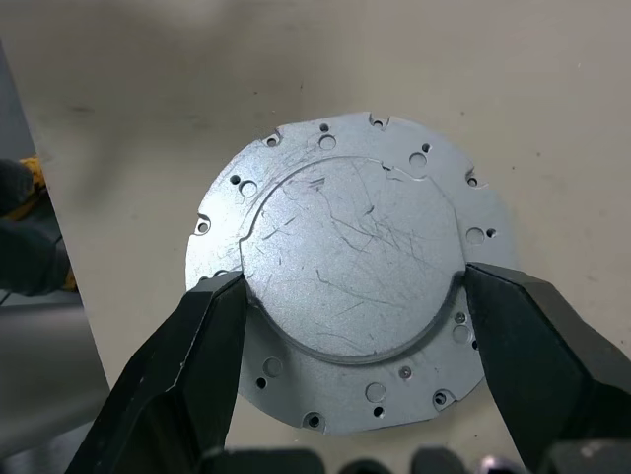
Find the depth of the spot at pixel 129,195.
16.3 centimetres
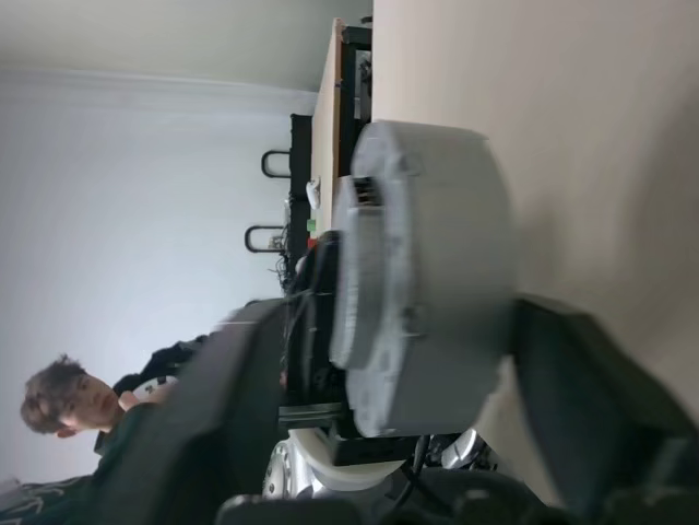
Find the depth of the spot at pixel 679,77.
13.2 centimetres
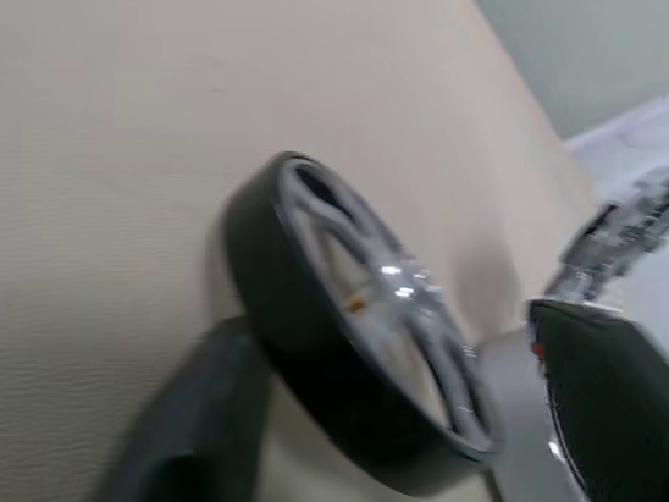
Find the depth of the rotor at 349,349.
8.4 centimetres
